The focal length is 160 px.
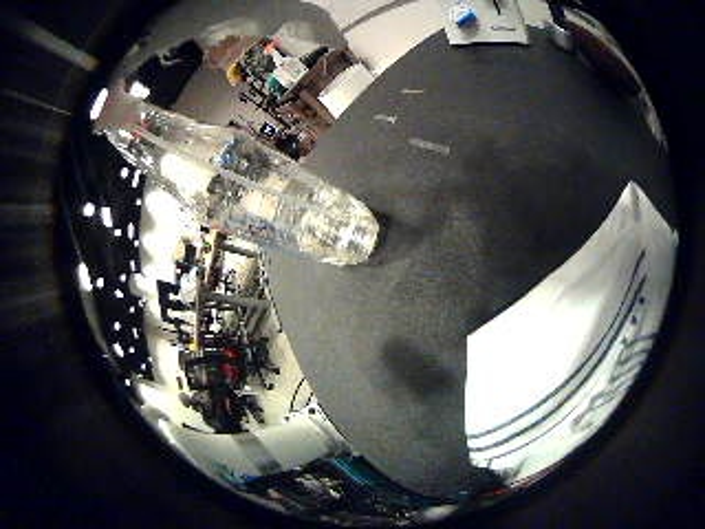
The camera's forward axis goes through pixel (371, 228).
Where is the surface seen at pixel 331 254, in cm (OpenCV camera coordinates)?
(-3.2, 2.2, 11.7)

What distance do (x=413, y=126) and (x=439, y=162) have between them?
6.9 cm

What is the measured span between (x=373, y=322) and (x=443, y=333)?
59mm

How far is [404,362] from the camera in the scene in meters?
0.10

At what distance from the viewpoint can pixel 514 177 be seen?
0.338ft

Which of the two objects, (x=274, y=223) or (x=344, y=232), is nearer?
(x=274, y=223)

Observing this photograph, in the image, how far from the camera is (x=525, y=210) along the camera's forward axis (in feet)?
0.30

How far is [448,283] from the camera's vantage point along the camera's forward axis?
4.30 inches

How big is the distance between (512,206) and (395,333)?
5.23 inches

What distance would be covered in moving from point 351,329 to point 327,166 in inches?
8.99

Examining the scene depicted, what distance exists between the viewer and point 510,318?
0.227 feet

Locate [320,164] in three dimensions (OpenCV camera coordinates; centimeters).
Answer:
(-9.4, -10.3, 26.6)

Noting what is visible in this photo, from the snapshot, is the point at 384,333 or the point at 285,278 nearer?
the point at 384,333

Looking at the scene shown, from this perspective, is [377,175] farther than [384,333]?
Yes

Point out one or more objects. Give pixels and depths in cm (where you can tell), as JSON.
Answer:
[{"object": "spray bottle", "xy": [265, 188], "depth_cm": 6.7}, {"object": "white cloth", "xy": [573, 342]}, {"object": "dark grey table", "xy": [472, 188], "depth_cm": 12.1}]

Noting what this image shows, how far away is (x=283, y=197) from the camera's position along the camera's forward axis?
7.4 centimetres

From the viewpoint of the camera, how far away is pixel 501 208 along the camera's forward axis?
0.10m

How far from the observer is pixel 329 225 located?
10.0 cm
